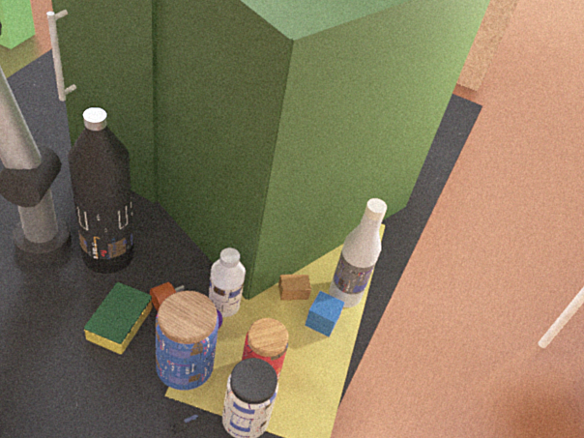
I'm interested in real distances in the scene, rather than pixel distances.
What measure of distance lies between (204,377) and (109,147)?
1.213 feet

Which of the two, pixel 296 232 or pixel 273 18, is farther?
pixel 296 232

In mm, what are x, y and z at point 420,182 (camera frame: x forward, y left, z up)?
(1380, -276, 79)

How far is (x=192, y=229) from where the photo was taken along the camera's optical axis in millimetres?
1156

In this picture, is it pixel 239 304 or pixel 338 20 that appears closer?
pixel 338 20

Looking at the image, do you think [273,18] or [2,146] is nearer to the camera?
[273,18]

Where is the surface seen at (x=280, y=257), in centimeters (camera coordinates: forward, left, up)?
(108.2, 1.9, -6.5)

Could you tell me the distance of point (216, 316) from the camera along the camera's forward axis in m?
0.90

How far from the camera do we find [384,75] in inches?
36.14

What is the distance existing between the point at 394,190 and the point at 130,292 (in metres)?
0.52

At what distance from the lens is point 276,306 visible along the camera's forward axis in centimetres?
110.6

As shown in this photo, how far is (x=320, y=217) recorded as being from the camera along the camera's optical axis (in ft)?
3.55

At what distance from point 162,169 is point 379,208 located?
40.9 cm

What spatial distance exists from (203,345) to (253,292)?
0.22 metres

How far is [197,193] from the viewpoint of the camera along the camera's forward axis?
42.53 inches

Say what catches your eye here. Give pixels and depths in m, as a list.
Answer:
- block [324, 313]: 1.056 m
- bottle [359, 256]: 1.026 m
- key [181, 423]: 0.939 m
- sponge [118, 317]: 1.006 m

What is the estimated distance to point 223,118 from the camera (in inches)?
35.98

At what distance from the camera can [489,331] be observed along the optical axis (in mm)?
2171
